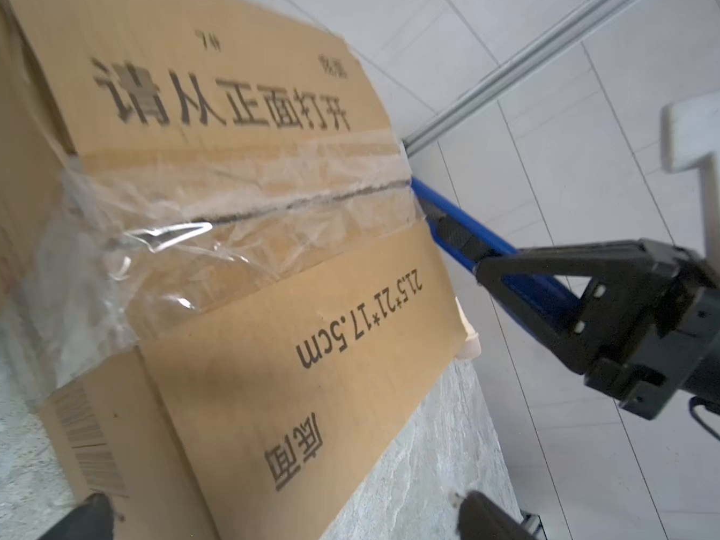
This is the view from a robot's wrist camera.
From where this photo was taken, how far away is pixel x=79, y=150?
approx. 3.3 in
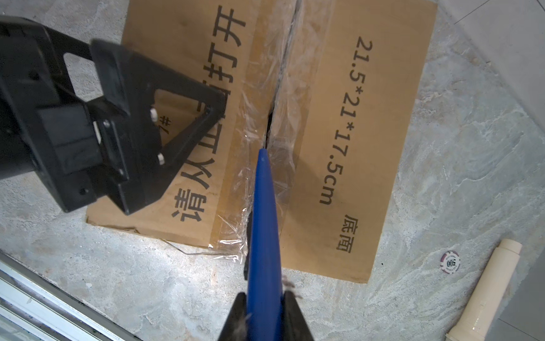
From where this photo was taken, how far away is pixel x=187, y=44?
approx. 5.7 in
